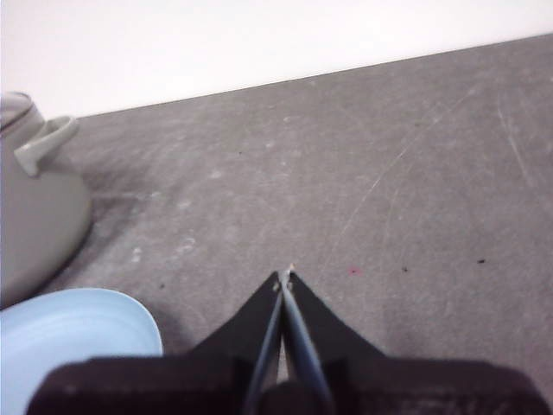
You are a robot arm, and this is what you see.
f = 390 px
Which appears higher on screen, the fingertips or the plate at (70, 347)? The fingertips
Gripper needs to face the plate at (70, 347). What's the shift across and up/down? Left 6.0 in; down 4.9 in
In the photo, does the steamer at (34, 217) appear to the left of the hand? Yes
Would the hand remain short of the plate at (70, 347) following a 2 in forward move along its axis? Yes
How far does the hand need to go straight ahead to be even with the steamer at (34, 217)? ~7.2 in
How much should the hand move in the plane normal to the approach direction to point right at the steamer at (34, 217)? Left 8.0 in; down 2.1 in
